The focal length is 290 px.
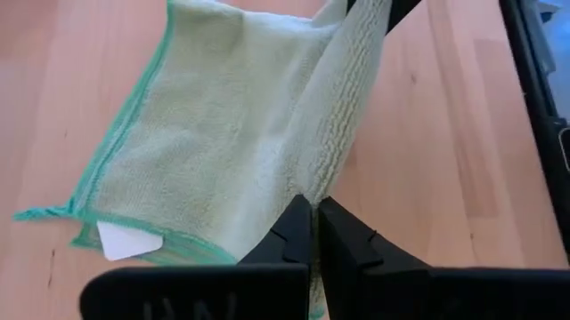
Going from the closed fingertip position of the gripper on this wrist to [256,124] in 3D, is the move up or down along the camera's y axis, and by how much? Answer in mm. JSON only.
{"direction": "up", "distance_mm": 48}

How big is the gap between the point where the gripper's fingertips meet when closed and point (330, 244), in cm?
3.0

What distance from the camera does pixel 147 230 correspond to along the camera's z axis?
0.192 meters

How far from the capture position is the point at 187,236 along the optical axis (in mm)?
195

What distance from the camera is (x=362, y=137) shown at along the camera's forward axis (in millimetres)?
241

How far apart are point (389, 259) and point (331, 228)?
0.020 m

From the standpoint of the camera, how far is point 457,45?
0.948ft

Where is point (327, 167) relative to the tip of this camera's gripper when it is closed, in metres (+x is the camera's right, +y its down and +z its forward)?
(0.005, -0.017, 0.003)

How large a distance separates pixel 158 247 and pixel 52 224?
68mm

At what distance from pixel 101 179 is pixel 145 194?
0.103 feet

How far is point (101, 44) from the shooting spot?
0.725ft

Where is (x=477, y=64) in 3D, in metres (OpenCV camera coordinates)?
(0.192, -0.099, 0.288)

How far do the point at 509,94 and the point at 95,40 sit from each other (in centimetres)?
37.8

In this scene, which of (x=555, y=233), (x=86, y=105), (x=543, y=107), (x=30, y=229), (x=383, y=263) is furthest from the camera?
(x=543, y=107)

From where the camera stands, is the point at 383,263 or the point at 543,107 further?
the point at 543,107

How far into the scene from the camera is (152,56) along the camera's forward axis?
22.5cm

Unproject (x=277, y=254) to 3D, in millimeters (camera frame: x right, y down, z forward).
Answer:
(-2, 20, 63)

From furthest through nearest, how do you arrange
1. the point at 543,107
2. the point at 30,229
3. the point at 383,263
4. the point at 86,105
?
1. the point at 543,107
2. the point at 86,105
3. the point at 30,229
4. the point at 383,263

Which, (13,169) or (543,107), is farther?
(543,107)

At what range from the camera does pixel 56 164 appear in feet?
0.633

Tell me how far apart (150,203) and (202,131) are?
0.063 meters

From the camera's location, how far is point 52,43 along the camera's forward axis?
214 millimetres

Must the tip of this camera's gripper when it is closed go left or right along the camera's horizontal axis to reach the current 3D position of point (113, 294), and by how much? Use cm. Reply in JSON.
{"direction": "left", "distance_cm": 3.1}

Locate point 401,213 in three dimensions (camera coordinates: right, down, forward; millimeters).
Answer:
(90, 41, 229)

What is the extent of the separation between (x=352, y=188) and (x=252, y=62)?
129 mm

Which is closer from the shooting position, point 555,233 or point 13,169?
point 13,169

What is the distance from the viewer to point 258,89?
0.228 meters
